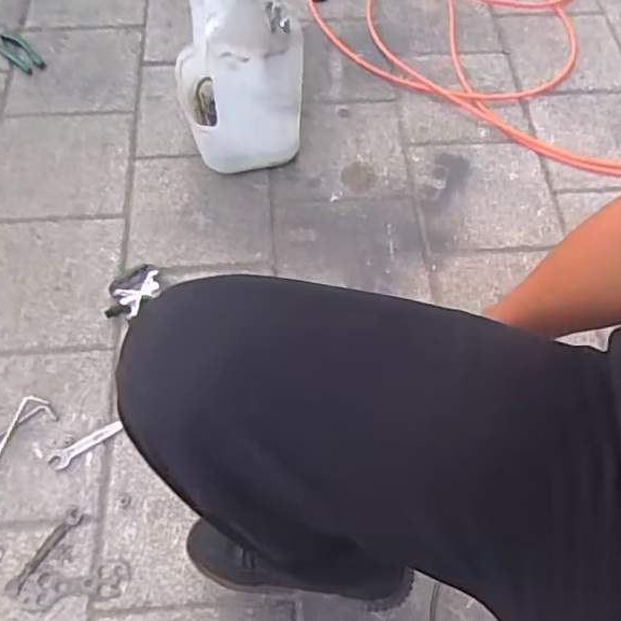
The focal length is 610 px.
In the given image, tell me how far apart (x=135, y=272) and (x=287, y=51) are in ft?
1.334

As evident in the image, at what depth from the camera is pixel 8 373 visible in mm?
906

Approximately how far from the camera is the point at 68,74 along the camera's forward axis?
3.914 ft

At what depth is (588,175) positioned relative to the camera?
1.107 metres

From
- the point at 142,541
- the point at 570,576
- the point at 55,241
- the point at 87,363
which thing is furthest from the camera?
the point at 55,241

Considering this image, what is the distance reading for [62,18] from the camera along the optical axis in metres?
1.282

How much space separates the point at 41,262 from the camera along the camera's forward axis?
3.307 ft

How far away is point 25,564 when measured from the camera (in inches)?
30.74

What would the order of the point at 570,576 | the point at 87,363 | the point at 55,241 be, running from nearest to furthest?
the point at 570,576, the point at 87,363, the point at 55,241

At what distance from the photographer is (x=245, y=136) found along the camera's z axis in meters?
1.019

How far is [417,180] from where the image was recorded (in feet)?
3.621

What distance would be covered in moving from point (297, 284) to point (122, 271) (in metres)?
0.660

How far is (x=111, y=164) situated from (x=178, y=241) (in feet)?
0.661

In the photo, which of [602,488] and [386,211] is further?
[386,211]

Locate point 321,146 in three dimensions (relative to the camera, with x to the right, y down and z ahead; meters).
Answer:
(0.021, -0.301, 1.137)

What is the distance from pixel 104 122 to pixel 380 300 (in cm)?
91.9

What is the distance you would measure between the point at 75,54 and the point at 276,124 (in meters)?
0.473

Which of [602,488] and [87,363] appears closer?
[602,488]

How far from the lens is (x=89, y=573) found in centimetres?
77.8

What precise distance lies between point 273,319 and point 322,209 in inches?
28.39

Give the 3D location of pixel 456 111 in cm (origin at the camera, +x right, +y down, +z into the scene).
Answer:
(28.3, -38.4, 118.3)

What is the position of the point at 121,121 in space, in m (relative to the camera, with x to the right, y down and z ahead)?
(-0.346, -0.347, 1.150)

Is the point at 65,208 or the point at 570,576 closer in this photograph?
the point at 570,576
